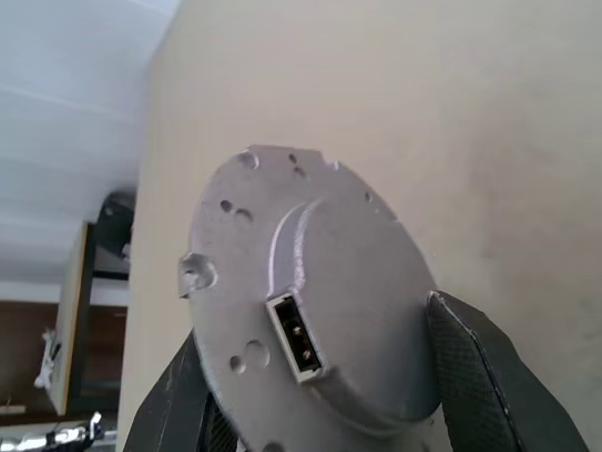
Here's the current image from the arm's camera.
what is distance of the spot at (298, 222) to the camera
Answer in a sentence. From the lens, the spot at (298, 222) is about 8.8 cm away.
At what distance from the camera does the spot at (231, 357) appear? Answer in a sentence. The z-distance from the camera to the spot at (231, 357) is 6.5 cm.
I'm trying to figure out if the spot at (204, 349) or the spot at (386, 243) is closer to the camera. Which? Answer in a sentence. For the spot at (204, 349) versus the spot at (386, 243), closer to the camera is the spot at (204, 349).
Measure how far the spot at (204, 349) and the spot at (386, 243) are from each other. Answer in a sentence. As the crow flies, the spot at (204, 349) to the spot at (386, 243) is 5.4 cm.
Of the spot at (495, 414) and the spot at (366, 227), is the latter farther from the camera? Yep.
